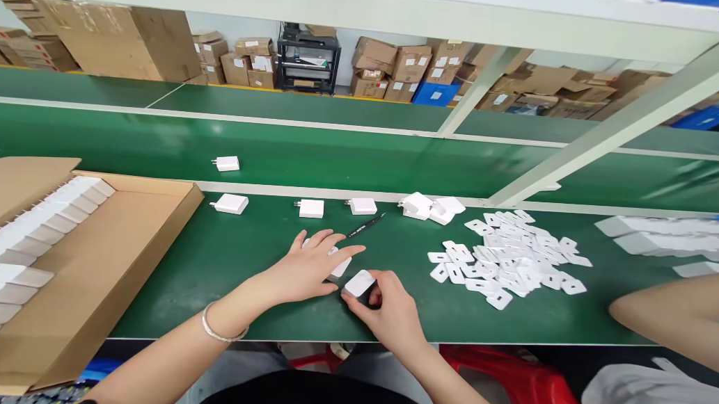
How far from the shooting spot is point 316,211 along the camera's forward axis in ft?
1.581

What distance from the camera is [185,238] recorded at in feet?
1.271

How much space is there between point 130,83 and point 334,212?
1.239 meters

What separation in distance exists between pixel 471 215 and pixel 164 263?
26.92 inches

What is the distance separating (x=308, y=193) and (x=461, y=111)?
694mm

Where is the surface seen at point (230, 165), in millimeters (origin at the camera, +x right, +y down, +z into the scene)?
(-338, -127, 527)

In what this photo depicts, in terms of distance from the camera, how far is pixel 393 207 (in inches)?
21.83

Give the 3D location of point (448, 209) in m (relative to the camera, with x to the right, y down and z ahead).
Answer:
(0.196, 0.022, 0.547)

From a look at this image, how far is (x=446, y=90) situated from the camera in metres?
2.893

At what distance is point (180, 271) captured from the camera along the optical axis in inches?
13.72

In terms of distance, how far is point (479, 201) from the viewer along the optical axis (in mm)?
652

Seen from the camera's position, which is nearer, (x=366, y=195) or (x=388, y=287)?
(x=388, y=287)

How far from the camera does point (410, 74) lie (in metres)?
2.579

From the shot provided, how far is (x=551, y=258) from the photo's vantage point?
569 millimetres

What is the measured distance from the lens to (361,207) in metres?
0.516

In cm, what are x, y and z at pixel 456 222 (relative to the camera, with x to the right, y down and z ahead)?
(22.5, 6.3, 57.9)

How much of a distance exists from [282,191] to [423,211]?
33.0 cm

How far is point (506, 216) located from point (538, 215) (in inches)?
4.34

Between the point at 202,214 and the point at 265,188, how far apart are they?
153 mm
